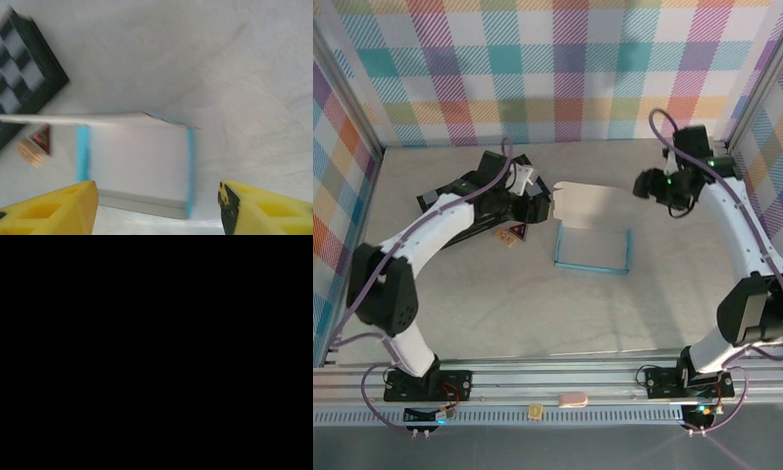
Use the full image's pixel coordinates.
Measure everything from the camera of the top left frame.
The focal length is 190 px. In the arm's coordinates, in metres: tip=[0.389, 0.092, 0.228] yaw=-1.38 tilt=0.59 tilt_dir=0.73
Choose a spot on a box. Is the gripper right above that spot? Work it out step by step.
Box: pixel (137, 162)
Where the gripper would land: (201, 145)
Error right in the image ~ -0.108 m
Error up in the image ~ -0.031 m
Image right, in the arm's axes = (cos(yaw), sin(yaw)) = (cos(-1.38), sin(-1.38)) = (0.190, -0.982)
Image up, in the arm's axes = (-sin(yaw), cos(yaw)) = (0.982, 0.190)
Move = error right * image right + error up * image up = -0.108 * (0.190, -0.982) + (-0.031) * (0.982, 0.190) = (-0.051, 0.100) m
New position = tip + move = (0.389, 0.092) + (-0.051, 0.100) = (0.338, 0.192) m
Distance to move = sqrt((-0.051)**2 + 0.100**2) = 0.112 m
Lined up (within 0.02 m)? 0.112 >= 0.02, so no
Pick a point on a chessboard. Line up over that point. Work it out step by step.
Chessboard: pixel (24, 79)
Where the gripper would land: (201, 145)
Error right in the image ~ -0.321 m
Error up in the image ~ 0.122 m
Image right, in the arm's axes = (cos(yaw), sin(yaw)) = (cos(-1.38), sin(-1.38)) = (0.190, -0.982)
Image up, in the arm's axes = (-sin(yaw), cos(yaw)) = (0.982, 0.190)
Move = error right * image right + error up * image up = -0.321 * (0.190, -0.982) + 0.122 * (0.982, 0.190) = (0.059, 0.338) m
New position = tip + move = (0.389, 0.092) + (0.059, 0.338) = (0.448, 0.430) m
Distance to move = sqrt(0.059**2 + 0.338**2) = 0.343 m
Lined up before moving (within 0.02 m)? 0.343 >= 0.02, so no
